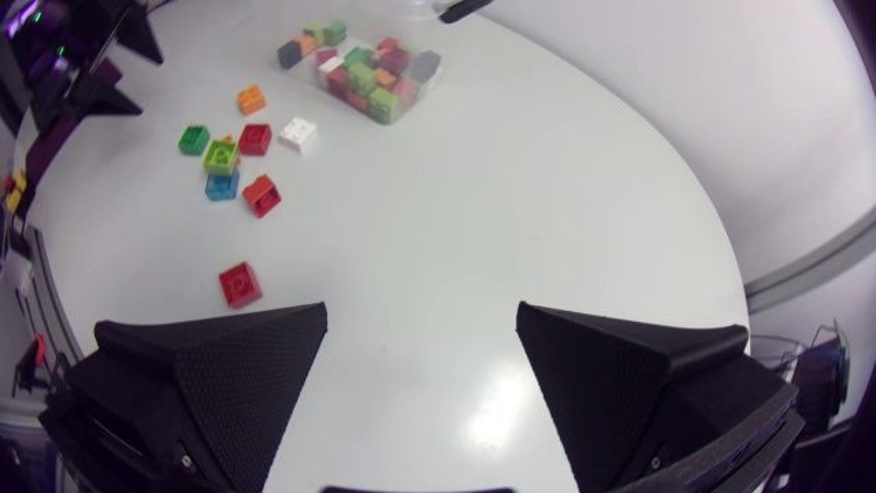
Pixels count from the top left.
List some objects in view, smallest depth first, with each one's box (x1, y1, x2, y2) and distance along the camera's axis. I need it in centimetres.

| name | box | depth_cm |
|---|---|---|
| red toy brick | [219, 262, 263, 308] | 24.4 |
| lime green toy brick | [323, 21, 346, 47] | 26.1 |
| red toy brick | [242, 174, 281, 218] | 26.7 |
| clear plastic container | [253, 0, 456, 125] | 27.0 |
| lime green toy brick | [204, 140, 238, 177] | 27.2 |
| lime green toy brick | [302, 23, 326, 47] | 27.2 |
| blue toy brick | [205, 170, 240, 201] | 27.4 |
| orange toy brick | [375, 68, 397, 90] | 29.4 |
| green toy brick | [178, 126, 209, 156] | 29.7 |
| orange toy brick | [293, 34, 318, 58] | 30.0 |
| red toy brick | [238, 123, 271, 156] | 30.4 |
| white toy brick | [278, 116, 318, 155] | 31.1 |
| lime green toy brick | [346, 62, 378, 97] | 31.2 |
| white toy brick | [318, 56, 344, 88] | 31.4 |
| orange toy brick | [237, 85, 266, 115] | 32.7 |
| lime green toy brick | [368, 88, 400, 125] | 32.9 |
| red toy brick | [327, 67, 346, 100] | 33.0 |

